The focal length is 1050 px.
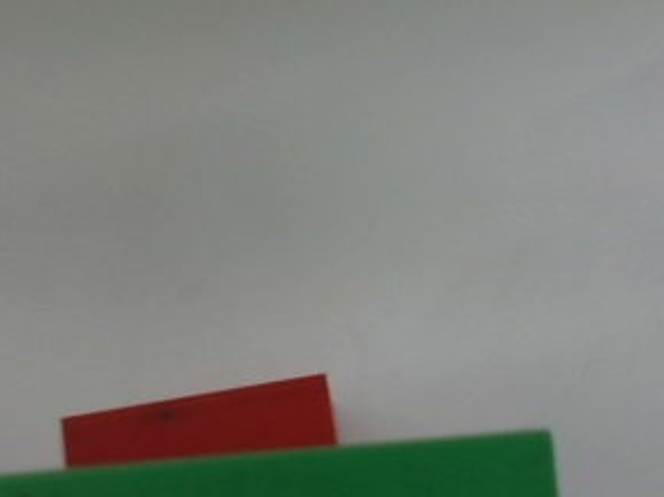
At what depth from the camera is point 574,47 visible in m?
0.23

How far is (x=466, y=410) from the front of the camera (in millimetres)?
222

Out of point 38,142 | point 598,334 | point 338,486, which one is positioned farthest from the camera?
point 38,142

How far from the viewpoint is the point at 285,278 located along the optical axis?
232 millimetres

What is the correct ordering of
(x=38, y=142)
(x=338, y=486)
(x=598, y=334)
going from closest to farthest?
(x=338, y=486) → (x=598, y=334) → (x=38, y=142)

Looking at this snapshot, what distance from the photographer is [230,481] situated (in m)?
0.09

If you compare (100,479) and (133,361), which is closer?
(100,479)

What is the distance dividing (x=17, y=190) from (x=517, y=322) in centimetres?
11.9

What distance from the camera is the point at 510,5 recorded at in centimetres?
24.1

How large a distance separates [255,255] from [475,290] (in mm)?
49

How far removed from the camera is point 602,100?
0.759 ft

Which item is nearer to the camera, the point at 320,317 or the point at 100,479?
the point at 100,479

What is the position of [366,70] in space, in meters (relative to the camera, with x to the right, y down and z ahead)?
(0.008, -0.041, 0.242)

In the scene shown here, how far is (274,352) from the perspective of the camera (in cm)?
22.9

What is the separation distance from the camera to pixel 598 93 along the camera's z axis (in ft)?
0.76

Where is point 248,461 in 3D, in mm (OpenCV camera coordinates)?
(-8, 19, 95)

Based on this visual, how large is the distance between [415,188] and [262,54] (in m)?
0.05

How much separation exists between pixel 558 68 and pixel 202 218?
3.40 inches

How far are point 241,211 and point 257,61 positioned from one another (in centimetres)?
3.8

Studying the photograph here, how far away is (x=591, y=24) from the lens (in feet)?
0.78

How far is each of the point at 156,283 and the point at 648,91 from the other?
0.384 feet

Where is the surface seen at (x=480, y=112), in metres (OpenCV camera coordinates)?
(0.033, -0.031, 0.235)

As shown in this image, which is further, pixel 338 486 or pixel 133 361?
pixel 133 361
